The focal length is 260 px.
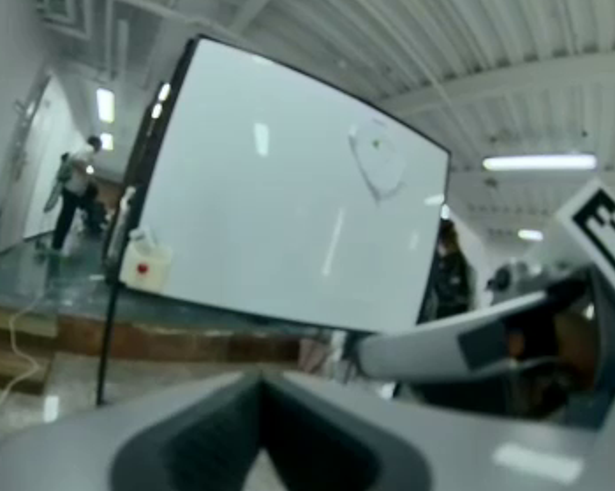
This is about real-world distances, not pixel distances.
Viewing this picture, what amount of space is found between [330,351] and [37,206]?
13.936 feet

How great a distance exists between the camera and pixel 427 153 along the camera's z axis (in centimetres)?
116.1

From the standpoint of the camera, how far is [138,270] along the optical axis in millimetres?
600

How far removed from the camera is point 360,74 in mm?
2485

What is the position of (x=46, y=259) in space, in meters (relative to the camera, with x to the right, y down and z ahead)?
(-2.929, 0.176, 2.144)

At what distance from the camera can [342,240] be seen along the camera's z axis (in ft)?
3.245

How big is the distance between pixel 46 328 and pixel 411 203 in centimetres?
220.3

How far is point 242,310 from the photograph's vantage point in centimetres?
84.6

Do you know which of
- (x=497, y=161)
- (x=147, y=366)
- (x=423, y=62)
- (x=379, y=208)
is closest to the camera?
(x=379, y=208)

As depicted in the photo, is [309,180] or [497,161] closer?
[309,180]

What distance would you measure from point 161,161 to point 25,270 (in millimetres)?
2389

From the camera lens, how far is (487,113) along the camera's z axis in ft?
8.110

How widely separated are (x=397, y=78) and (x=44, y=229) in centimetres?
513.6

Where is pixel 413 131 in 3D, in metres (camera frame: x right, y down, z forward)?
(0.479, -0.501, 1.118)

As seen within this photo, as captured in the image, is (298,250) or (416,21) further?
(416,21)

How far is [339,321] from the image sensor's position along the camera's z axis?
1008 mm

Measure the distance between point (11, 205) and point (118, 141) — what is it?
243.1 centimetres

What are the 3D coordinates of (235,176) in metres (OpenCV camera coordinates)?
(-0.227, -0.222, 0.809)

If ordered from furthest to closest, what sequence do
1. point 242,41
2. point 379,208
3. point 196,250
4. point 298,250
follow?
point 242,41
point 379,208
point 298,250
point 196,250

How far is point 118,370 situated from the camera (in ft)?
4.606

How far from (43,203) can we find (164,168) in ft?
13.356

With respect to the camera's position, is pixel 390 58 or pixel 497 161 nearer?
pixel 390 58

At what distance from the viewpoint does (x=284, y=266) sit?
2.949ft
